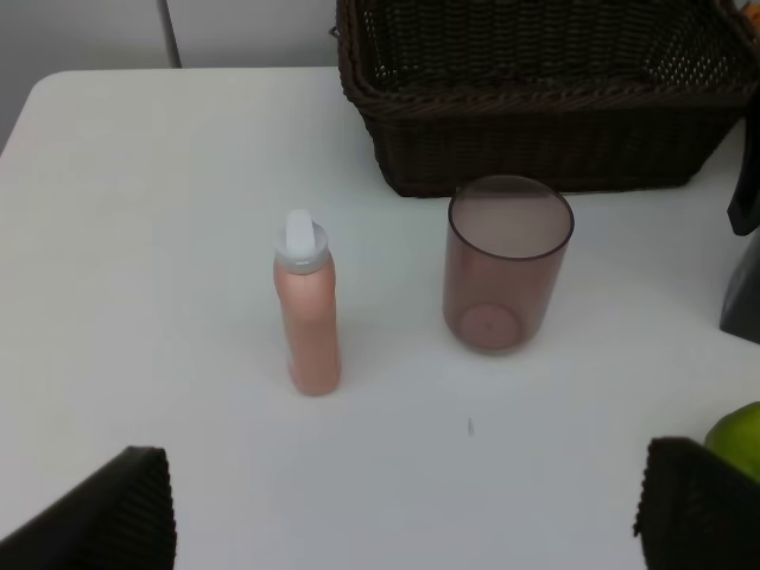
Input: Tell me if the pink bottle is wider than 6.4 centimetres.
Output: no
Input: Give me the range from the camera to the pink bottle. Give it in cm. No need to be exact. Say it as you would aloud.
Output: thirty-eight centimetres
